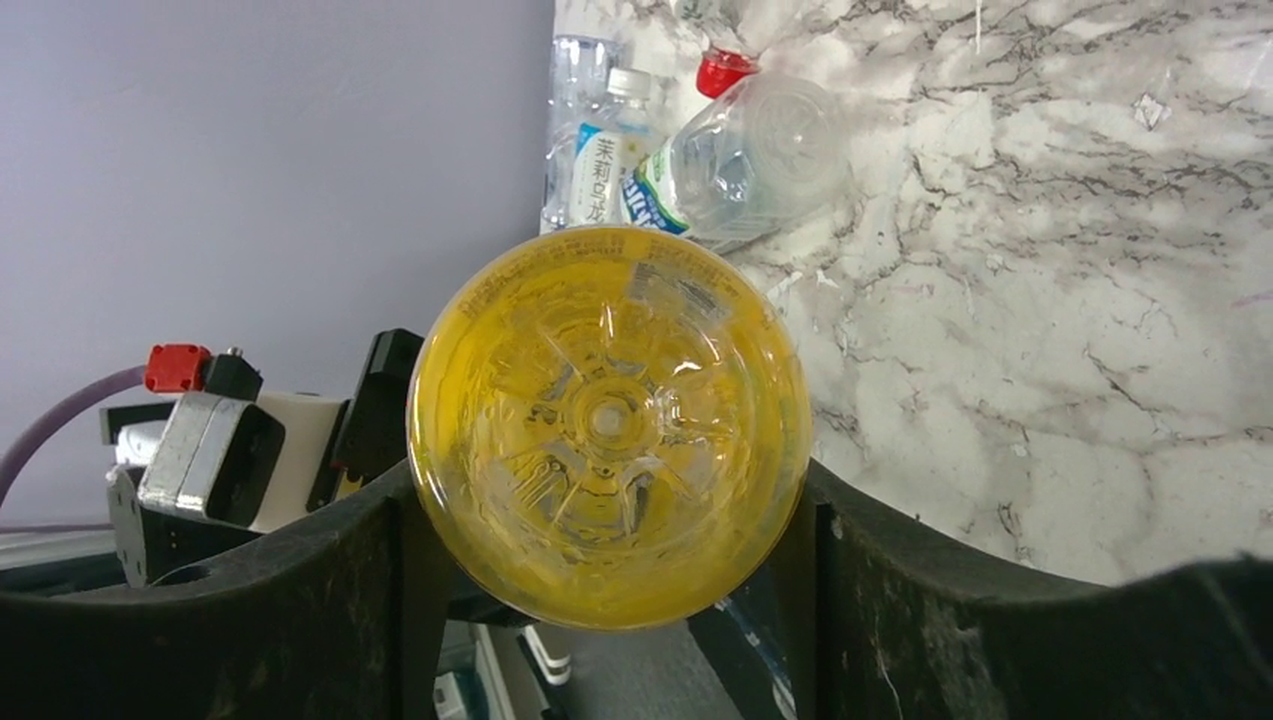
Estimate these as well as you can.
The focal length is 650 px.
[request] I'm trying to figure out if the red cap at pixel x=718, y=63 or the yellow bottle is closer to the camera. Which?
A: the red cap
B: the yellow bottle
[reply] B: the yellow bottle
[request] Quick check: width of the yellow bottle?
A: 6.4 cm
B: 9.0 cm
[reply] A: 6.4 cm
